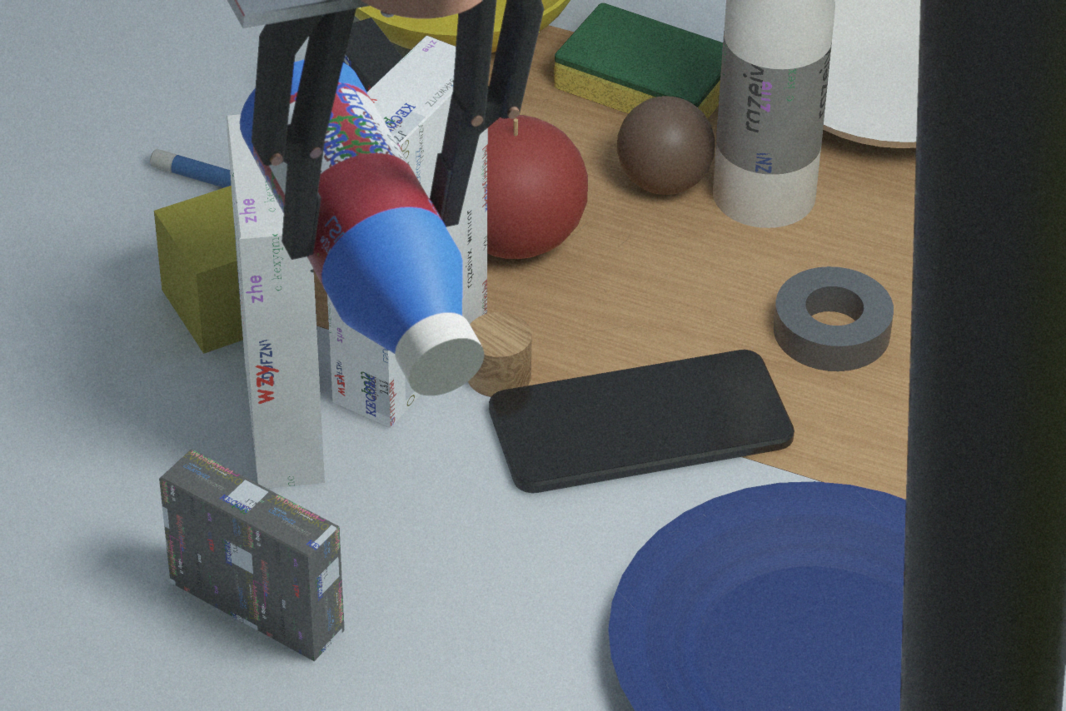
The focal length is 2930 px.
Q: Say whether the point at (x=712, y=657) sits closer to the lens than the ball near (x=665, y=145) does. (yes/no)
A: Yes.
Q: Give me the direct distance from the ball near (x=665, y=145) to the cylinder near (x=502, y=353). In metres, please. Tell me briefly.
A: Somewhere around 0.18 m.
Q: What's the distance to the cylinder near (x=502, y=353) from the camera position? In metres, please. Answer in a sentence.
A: It's roughly 1.56 m from the lens.
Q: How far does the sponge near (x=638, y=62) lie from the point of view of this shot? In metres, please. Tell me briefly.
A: 1.75 m or so.
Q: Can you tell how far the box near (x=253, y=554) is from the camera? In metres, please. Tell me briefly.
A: Close to 1.42 m.
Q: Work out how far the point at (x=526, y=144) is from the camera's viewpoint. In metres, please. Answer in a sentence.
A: It's roughly 1.62 m from the lens.
